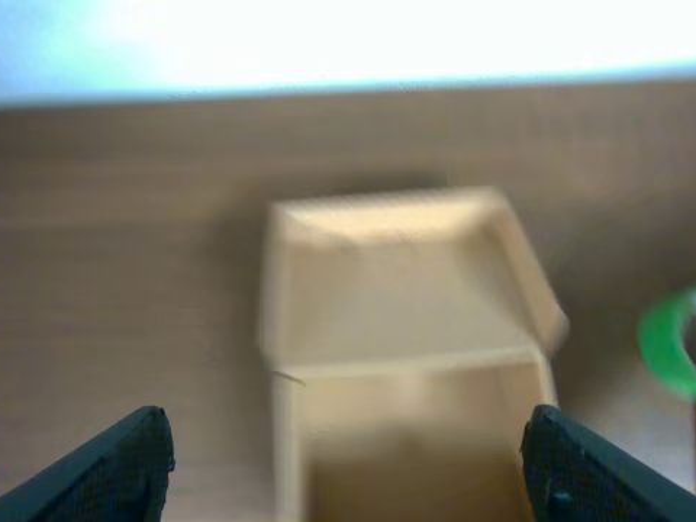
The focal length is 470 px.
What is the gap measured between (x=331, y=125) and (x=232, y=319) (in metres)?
0.231

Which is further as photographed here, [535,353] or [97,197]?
[97,197]

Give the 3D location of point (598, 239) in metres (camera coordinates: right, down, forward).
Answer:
(0.248, -0.021, 0.462)

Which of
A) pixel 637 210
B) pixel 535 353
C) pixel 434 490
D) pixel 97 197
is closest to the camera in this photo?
pixel 535 353

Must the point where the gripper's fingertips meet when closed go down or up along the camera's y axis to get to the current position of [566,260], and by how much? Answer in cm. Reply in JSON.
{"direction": "up", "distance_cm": 3.5}

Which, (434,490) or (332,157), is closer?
(434,490)

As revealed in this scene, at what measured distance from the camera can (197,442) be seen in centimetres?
42.8

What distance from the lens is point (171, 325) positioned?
460mm

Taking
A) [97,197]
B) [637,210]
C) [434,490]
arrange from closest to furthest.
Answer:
[434,490]
[637,210]
[97,197]

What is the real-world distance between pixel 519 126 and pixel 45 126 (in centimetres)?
52.6

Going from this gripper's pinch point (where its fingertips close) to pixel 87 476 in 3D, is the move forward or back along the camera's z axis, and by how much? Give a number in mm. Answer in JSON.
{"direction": "back", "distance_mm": 28}

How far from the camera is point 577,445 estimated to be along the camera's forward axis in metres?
0.074

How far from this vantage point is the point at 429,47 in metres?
0.478

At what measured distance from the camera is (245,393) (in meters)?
0.439

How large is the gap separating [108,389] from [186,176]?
227 millimetres

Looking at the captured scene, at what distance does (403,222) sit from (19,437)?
407 millimetres

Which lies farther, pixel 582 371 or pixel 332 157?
pixel 332 157

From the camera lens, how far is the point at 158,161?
511 mm

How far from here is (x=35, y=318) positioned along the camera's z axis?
1.538 feet

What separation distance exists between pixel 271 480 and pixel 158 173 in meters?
0.332

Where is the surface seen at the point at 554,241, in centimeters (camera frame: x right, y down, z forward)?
(20.5, -1.9, 46.4)

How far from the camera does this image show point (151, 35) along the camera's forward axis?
454mm

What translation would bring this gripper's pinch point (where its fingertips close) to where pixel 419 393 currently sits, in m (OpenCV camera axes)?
(0.065, 0.088, 0.336)

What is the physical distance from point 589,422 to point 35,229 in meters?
0.579

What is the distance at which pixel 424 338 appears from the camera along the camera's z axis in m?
0.355

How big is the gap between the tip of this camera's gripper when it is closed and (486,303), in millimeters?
303

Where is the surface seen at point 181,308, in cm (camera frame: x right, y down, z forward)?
(-16.3, 4.6, 46.4)
